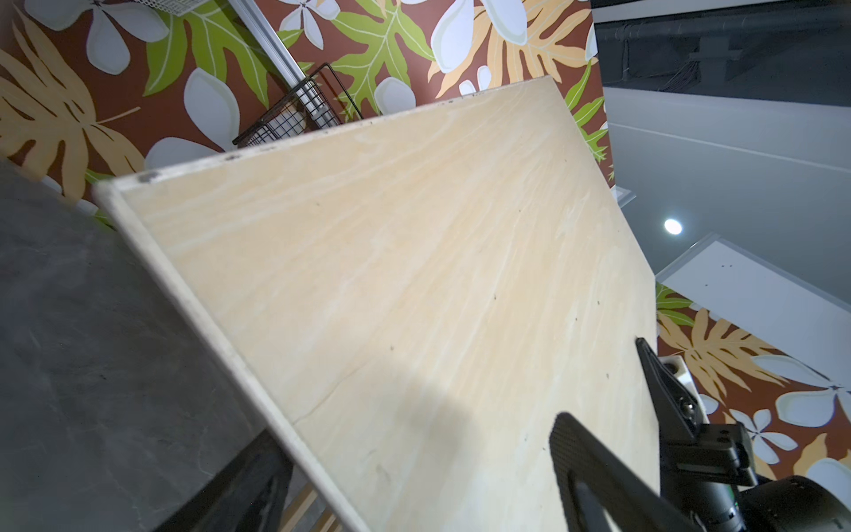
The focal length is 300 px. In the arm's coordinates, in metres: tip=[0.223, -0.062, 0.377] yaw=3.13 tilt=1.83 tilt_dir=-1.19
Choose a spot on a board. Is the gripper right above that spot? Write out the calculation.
Board: at (403, 267)
Going straight down, the gripper lands at: (417, 436)
Error right in the picture ≈ -0.044 m
Error up in the picture ≈ 0.020 m
Picture right, in the arm's axes = (cos(yaw), sin(yaw)) = (cos(3.13), sin(3.13)) = (-1.000, 0.012)
Picture up, in the arm's axes = (-sin(yaw), cos(yaw)) = (-0.012, -1.000)
Move = error right × picture right + error up × picture up = -0.044 × (-1.000, 0.012) + 0.020 × (-0.012, -1.000) = (0.044, -0.021) m
Target = tip + move = (0.223, -0.062) + (0.044, -0.021) = (0.267, -0.083) m
Distance to move = √(0.044² + (-0.021)²) = 0.049 m
Lined up (within 0.02 m)? 0.049 ≥ 0.02, so no
